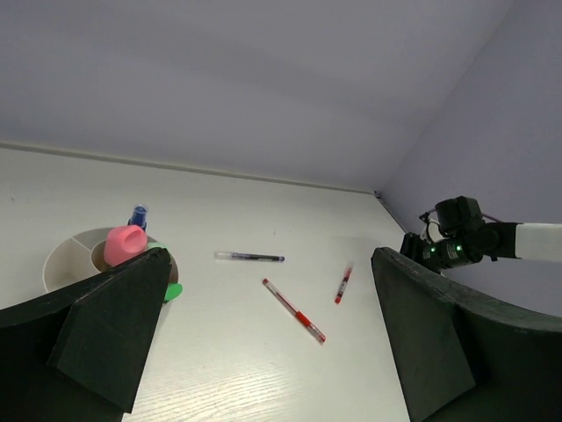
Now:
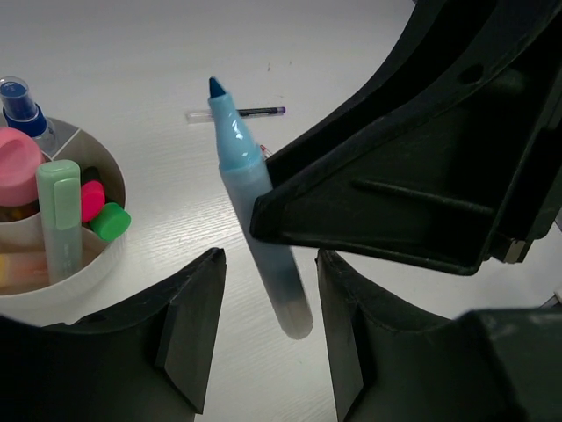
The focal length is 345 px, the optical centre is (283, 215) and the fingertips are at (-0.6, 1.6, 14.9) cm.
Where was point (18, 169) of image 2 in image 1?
[134, 245]
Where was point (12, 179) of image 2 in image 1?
[131, 249]
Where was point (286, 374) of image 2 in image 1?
out of view
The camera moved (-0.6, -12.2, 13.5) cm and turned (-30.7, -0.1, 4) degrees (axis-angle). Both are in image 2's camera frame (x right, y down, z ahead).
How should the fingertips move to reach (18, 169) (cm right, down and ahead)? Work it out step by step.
Same point in image 1: (134, 245)
Lens distortion: small
With the camera's turn undone = (134, 245) rotated by (30.7, 0.1, -4) degrees = (116, 61)
Shift in y = 61 - 169 = -108 px
Pixels from centre = 61 - 215 = -154 px
Depth = (focal length × move down - pixels from centre × move ahead) / shift = (345 × (-12.2) - (-154) × 13.5) / (-108) = (-4209 - (-2079)) / (-108) = -2130 / (-108) = 19.7 cm
Right of the camera ≈ -15.4 cm
Down from the camera ≈ -2.7 cm
From the fingertips = (right, down, depth) - fingertips = (-15.4, -2.7, 19.7) - (-0.6, 1.6, 14.9) = (-14.8, -4.3, 4.8) cm
Between the fingers? no
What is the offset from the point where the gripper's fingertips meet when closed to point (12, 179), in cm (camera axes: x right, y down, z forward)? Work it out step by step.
Same point in image 1: (131, 249)
Lens distortion: small
With the camera's turn undone = (131, 249) rotated by (30.7, 0.1, -4) degrees = (114, 66)
Shift in y = 66 - 179 = -113 px
Pixels from centre = 66 - 215 = -149 px
Depth = (focal length × move down - pixels from centre × move ahead) / shift = (345 × (-12.2) - (-149) × 13.5) / (-113) = (-4209 - (-2011.5)) / (-113) = -2197.5 / (-113) = 19.4 cm
Right of the camera ≈ -15.4 cm
Down from the camera ≈ -2.1 cm
From the fingertips = (right, down, depth) - fingertips = (-15.4, -2.1, 19.4) - (-0.6, 1.6, 14.9) = (-14.8, -3.7, 4.5) cm
Between the fingers? no
